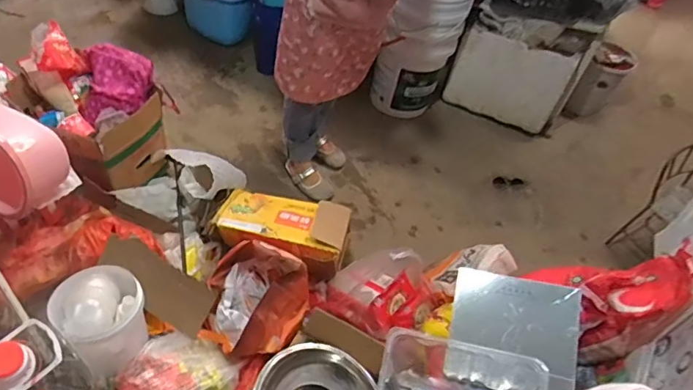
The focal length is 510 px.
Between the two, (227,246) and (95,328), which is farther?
(227,246)

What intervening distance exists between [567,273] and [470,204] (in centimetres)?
68.4

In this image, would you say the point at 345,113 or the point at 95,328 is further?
the point at 345,113

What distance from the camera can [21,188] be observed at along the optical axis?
114.5 cm

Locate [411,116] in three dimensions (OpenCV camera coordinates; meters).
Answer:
(0.238, -0.301, 2.035)

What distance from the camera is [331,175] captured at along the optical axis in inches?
72.36

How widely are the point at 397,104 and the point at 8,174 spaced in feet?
4.487

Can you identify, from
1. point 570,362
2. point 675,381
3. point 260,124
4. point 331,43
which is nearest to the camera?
point 675,381

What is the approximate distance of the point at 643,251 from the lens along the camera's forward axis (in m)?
1.864

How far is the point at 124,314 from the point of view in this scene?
3.876 ft

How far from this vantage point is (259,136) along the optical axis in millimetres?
1909

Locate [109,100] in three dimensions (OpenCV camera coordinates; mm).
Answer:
(-731, -292, 1493)

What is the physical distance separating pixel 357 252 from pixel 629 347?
2.583 feet

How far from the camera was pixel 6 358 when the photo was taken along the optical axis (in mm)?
853

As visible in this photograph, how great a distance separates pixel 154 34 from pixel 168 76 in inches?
11.35

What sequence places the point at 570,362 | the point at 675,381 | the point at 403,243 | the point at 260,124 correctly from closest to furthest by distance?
the point at 675,381 → the point at 570,362 → the point at 403,243 → the point at 260,124

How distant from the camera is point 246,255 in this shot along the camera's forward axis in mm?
1305

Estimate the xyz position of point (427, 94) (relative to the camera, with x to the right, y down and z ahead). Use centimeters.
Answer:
(29.3, -37.7, 200.0)

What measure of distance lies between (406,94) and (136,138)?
1.006 meters

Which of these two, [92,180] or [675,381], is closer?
[675,381]

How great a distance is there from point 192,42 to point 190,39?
18 mm

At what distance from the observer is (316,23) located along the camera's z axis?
1.342 meters

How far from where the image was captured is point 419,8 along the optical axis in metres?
1.734
